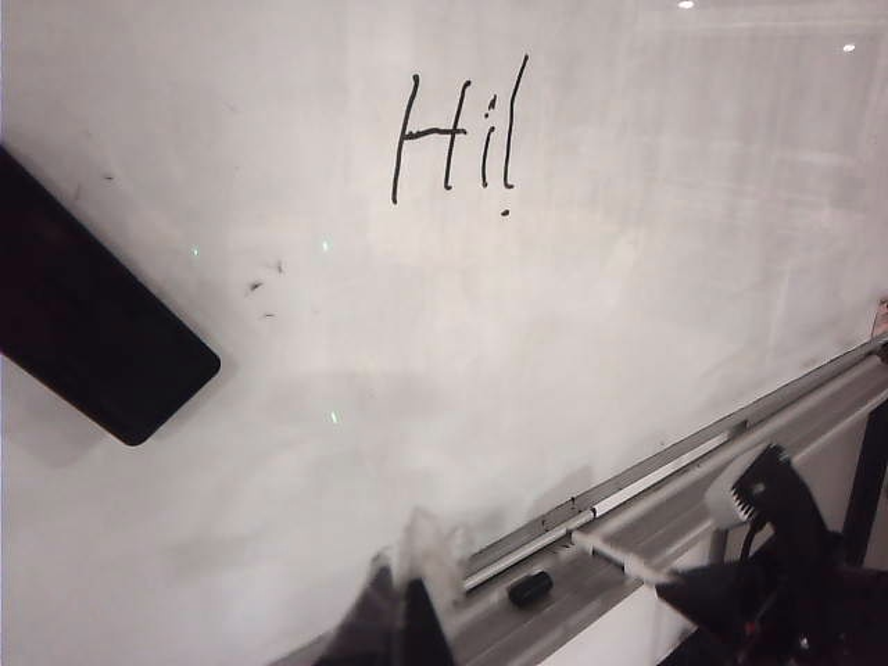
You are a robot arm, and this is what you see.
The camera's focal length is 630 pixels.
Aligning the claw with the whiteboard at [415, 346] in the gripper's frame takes 1 in left and 4 in down.
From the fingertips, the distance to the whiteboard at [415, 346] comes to 11 in.
